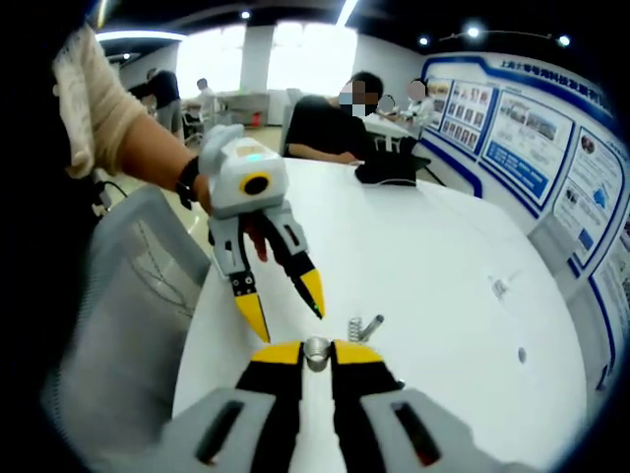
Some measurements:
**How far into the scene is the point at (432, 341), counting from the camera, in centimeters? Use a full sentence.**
The range from the camera to the point at (432, 341) is 25.2 cm.

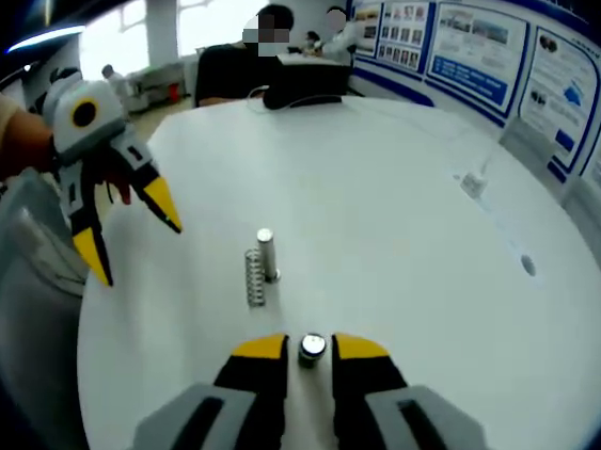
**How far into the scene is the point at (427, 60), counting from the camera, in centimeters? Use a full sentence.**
The range from the camera to the point at (427, 60) is 179.0 cm.

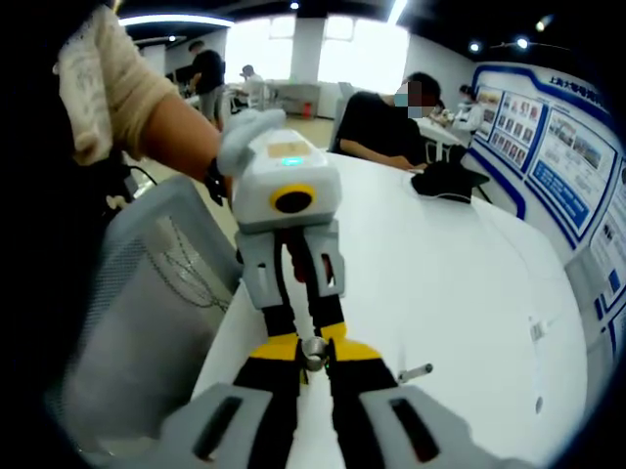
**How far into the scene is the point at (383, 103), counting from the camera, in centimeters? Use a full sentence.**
The range from the camera to the point at (383, 103) is 85.8 cm.

